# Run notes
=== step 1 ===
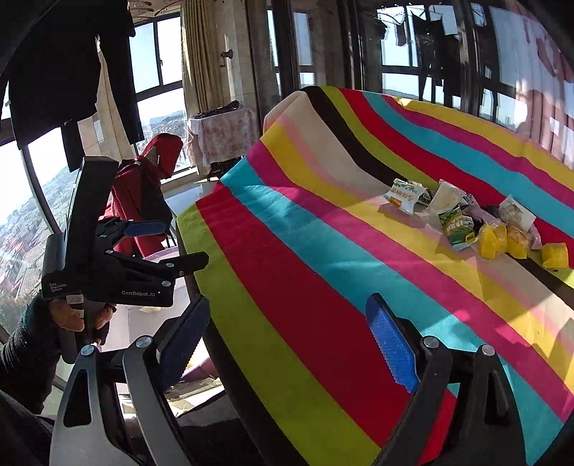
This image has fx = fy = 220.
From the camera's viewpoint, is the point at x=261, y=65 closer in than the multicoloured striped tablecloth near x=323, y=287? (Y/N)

N

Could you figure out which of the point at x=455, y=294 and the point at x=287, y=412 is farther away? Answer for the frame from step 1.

the point at x=455, y=294

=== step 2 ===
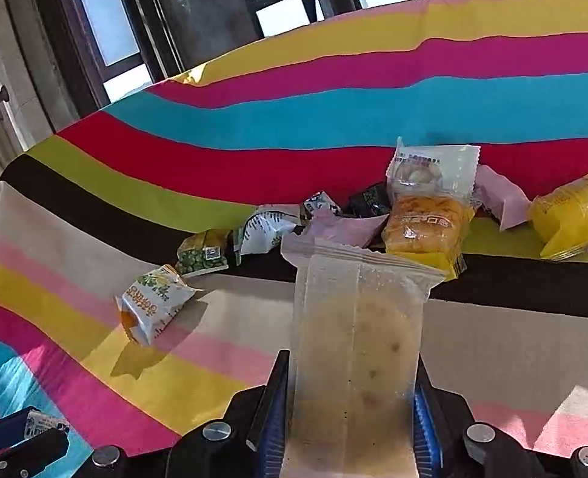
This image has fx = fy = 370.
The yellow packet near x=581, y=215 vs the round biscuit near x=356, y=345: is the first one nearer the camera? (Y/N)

N

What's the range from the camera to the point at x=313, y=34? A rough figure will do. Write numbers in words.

thirty-seven centimetres

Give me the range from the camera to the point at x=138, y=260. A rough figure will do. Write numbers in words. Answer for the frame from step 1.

fifteen centimetres

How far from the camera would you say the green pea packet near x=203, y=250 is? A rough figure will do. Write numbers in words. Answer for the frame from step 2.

thirty-one centimetres

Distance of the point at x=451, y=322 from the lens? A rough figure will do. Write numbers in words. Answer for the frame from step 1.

fifteen centimetres

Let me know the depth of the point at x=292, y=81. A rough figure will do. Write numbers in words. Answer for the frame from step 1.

one hundred nineteen centimetres

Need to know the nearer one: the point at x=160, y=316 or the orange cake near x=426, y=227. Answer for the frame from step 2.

the orange cake near x=426, y=227

